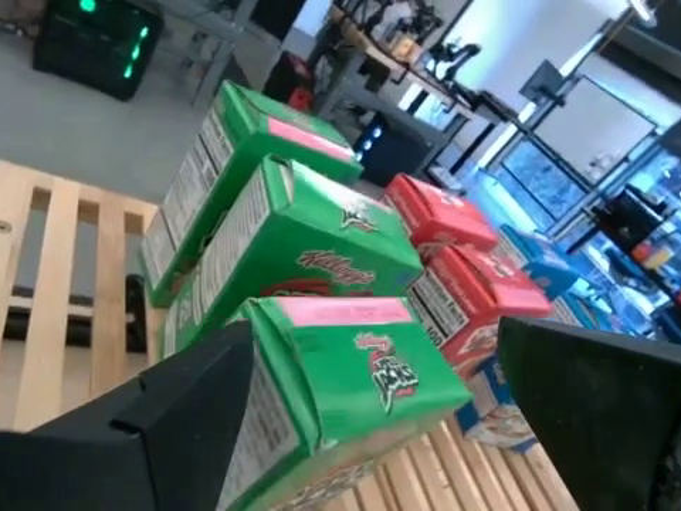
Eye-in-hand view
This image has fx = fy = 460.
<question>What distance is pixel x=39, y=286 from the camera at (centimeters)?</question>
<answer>20.3 centimeters</answer>
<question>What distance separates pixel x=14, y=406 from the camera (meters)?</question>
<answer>0.183 meters</answer>
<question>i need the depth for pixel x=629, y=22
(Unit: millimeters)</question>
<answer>3280 millimeters</answer>
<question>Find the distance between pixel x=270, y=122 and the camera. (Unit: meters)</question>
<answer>0.193 meters</answer>
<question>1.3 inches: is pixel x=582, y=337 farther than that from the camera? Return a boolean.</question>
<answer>true</answer>
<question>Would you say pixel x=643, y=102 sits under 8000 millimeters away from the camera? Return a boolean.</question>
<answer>true</answer>
